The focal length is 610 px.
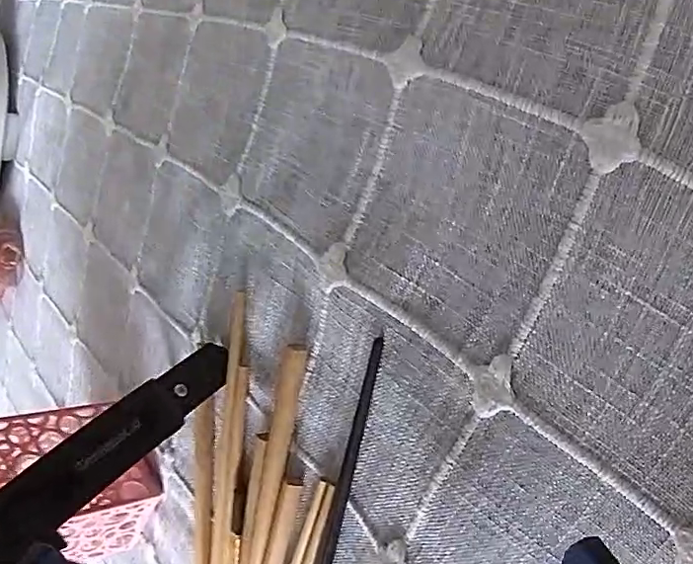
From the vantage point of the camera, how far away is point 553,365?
147 millimetres

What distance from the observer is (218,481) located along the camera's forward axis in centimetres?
26.0

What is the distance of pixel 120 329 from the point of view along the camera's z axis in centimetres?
33.0

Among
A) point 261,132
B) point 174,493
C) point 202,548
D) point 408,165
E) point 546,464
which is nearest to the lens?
point 546,464

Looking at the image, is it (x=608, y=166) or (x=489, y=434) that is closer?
(x=608, y=166)

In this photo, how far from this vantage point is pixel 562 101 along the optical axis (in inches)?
5.64

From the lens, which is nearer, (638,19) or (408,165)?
(638,19)

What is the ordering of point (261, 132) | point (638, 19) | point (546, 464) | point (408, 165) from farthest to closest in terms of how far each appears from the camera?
1. point (261, 132)
2. point (408, 165)
3. point (546, 464)
4. point (638, 19)

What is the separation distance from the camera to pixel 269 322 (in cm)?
23.3

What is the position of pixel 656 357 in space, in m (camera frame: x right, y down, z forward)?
(0.072, 0.015, 0.127)

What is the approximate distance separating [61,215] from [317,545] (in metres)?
0.299

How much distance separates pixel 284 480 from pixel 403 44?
0.164 m

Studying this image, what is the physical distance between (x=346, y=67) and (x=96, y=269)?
8.90 inches

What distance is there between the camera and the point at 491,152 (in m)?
0.160

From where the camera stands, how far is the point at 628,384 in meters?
0.132

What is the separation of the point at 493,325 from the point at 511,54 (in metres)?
0.074

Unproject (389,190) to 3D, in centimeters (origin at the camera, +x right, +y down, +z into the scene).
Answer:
(1.3, -2.9, 18.7)

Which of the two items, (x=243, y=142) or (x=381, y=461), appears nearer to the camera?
(x=381, y=461)

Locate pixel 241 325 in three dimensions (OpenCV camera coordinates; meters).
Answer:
(-0.043, 0.017, 0.245)

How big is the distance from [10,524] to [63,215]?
11.51 inches

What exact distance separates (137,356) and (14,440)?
8.3 centimetres

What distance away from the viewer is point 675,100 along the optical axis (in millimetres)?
122

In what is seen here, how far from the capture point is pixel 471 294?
0.166 meters
